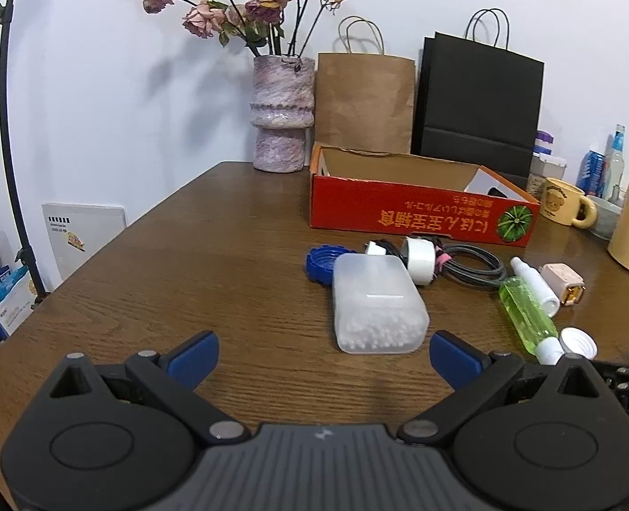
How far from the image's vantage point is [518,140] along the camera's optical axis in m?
0.570

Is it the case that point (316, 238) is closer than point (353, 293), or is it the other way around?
point (353, 293)

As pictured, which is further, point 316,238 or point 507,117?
point 507,117

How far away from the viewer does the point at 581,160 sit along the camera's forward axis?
663 mm

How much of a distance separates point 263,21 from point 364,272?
508mm

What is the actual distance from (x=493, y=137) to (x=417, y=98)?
0.627 feet

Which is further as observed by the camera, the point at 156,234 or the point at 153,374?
the point at 156,234

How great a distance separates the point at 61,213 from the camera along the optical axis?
911 mm

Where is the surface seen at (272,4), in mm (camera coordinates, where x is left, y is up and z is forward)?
(75, 419, 435)

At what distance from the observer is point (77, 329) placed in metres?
0.228

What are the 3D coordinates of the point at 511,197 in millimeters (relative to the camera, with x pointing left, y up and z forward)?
(-324, 95, 471)

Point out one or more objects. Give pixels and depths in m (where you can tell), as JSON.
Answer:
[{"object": "blue cap", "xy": [322, 261], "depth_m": 0.322}, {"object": "green bottle", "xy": [526, 312], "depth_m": 0.248}, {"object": "plug", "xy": [564, 284], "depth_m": 0.283}, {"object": "red tray", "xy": [415, 216], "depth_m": 0.416}, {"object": "white bottle", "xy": [535, 284], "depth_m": 0.289}, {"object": "coiled cable", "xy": [472, 263]}]

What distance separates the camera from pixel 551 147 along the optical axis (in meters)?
0.575

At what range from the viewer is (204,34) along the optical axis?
1.521ft

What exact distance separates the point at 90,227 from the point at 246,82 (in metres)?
0.702

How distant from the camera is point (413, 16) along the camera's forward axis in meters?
0.576

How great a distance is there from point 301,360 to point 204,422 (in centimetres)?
17.4

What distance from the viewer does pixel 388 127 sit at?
25.20 inches
